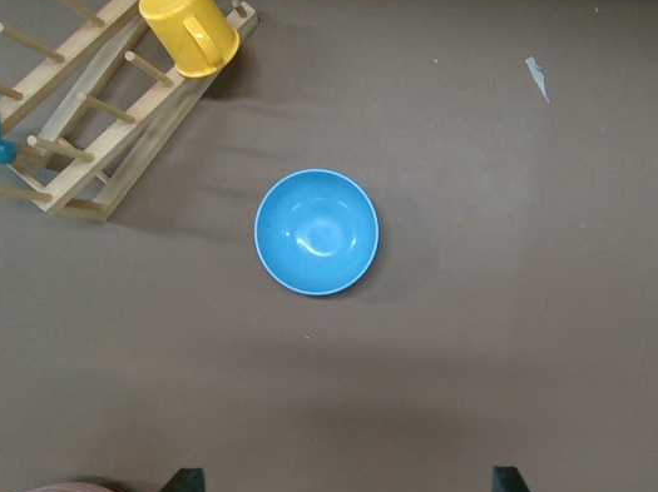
[request] How do the yellow cup and the blue bowl compare, which is closer to the camera?
[reply] The yellow cup.
[request] How wide is the blue bowl, so I know how far to open the claw (cm)? A rough figure will do. Write numbers in words.
[reply] Thirteen centimetres.
[request] In the actual world, the blue bowl near (317,232) is how far from the yellow cup near (183,15) (cm)? A rough figure will do. Write numbers in words.
[reply] Twenty-four centimetres.
